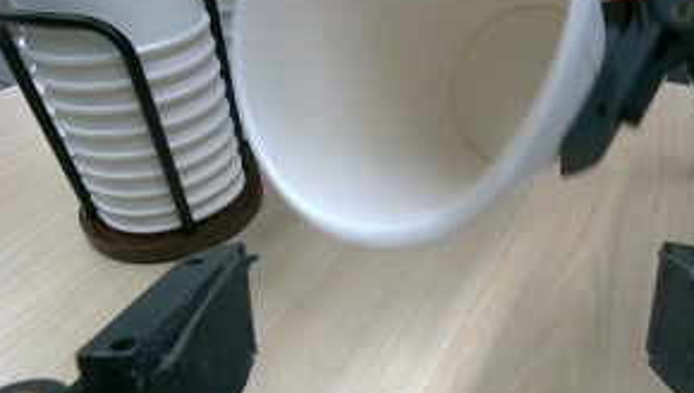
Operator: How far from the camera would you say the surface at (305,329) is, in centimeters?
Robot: That's 24.9 cm.
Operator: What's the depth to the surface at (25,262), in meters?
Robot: 0.310 m or so.
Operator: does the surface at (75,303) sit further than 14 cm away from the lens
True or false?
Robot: true
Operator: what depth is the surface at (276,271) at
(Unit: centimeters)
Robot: The depth is 28.3 cm.
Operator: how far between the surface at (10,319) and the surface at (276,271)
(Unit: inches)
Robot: 5.1 in
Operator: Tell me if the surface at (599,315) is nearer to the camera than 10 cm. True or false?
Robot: false
